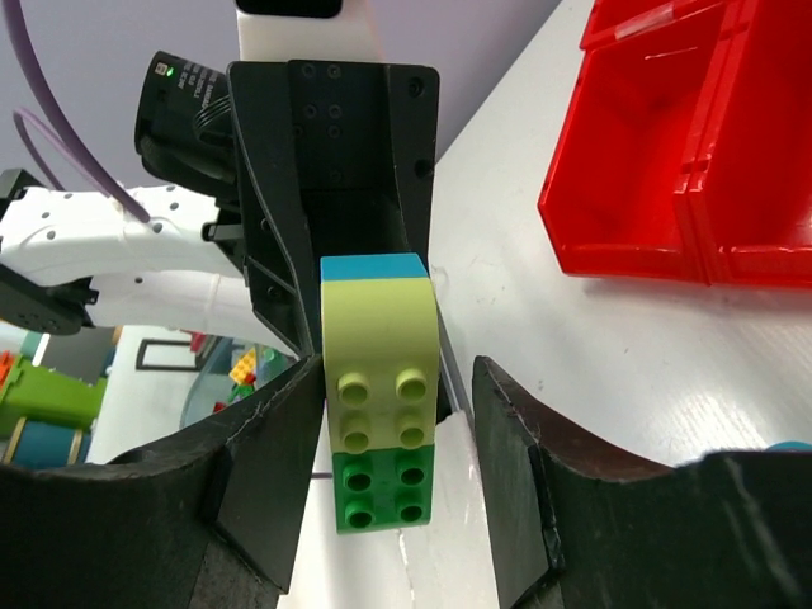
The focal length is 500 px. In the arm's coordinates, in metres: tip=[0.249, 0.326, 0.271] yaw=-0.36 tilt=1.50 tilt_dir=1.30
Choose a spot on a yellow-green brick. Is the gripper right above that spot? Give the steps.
Yellow-green brick: at (378, 367)
Where the gripper would land: (398, 363)
Offset right in the image ≈ 0.004 m
Offset up in the image ≈ -0.006 m
Image right, in the arm's axes = (cos(yaw), sin(yaw)) = (cos(-0.36), sin(-0.36)) = (0.936, -0.352)
Image up, in the arm's axes = (-sin(yaw), cos(yaw)) = (0.352, 0.936)
Move = offset right * image right + offset up * image up = 0.004 * (0.936, -0.352) + (-0.006) * (0.352, 0.936) = (0.002, -0.007) m
Goal = tip + move = (0.249, 0.326) + (0.002, -0.007) = (0.251, 0.319) m
Length of the move = sqrt(0.002^2 + (-0.007)^2) = 0.007 m
Lined up (within 0.02 m)? 0.007 < 0.02, so yes
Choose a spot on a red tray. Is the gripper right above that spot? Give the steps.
Red tray: at (687, 165)
Where the gripper would land: (398, 363)
Offset right in the image ≈ 0.050 m
Offset up in the image ≈ 0.161 m
Image right, in the arm's axes = (cos(yaw), sin(yaw)) = (cos(-0.36), sin(-0.36)) = (0.936, -0.352)
Image up, in the arm's axes = (-sin(yaw), cos(yaw)) = (0.352, 0.936)
Move = offset right * image right + offset up * image up = 0.050 * (0.936, -0.352) + 0.161 * (0.352, 0.936) = (0.103, 0.133) m
Goal = tip + move = (0.249, 0.326) + (0.103, 0.133) = (0.352, 0.459) m
Length of the move = sqrt(0.103^2 + 0.133^2) = 0.168 m
Lined up (within 0.02 m)? 0.168 >= 0.02, so no
